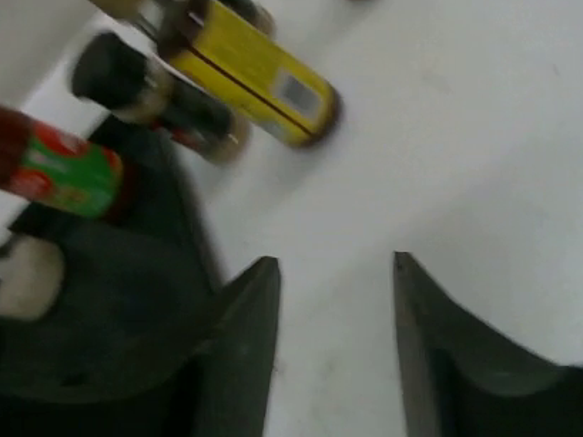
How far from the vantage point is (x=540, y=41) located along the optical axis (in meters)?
0.255

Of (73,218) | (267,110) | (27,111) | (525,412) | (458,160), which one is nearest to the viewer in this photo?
(525,412)

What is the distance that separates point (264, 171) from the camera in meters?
0.349

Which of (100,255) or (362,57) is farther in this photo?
(100,255)

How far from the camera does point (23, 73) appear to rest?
63.4cm

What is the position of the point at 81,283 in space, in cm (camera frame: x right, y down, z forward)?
(-15.4, 4.8, 43.8)

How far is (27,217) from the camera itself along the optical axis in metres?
0.484

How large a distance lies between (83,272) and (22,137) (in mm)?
118

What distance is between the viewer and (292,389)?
0.943 feet

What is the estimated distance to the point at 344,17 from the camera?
34.6cm

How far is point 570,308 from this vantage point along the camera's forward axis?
8.36 inches

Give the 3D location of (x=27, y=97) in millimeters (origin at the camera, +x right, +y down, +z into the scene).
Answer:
(-282, -131, 630)

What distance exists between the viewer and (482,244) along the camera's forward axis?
24.4cm

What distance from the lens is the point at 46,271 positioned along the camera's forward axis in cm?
44.6

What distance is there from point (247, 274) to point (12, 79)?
23.87 inches

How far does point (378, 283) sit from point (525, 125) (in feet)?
0.336

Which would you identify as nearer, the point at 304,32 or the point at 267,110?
the point at 267,110

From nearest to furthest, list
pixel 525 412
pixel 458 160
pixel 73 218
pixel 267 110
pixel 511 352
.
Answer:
pixel 525 412 < pixel 511 352 < pixel 458 160 < pixel 267 110 < pixel 73 218

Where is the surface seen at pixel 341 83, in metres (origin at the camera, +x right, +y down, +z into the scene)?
(0.030, -0.081, 0.331)

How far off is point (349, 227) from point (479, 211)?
0.234 ft

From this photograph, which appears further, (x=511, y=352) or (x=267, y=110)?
(x=267, y=110)

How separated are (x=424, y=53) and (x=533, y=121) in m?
0.080

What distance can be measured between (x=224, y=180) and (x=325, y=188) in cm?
8.5
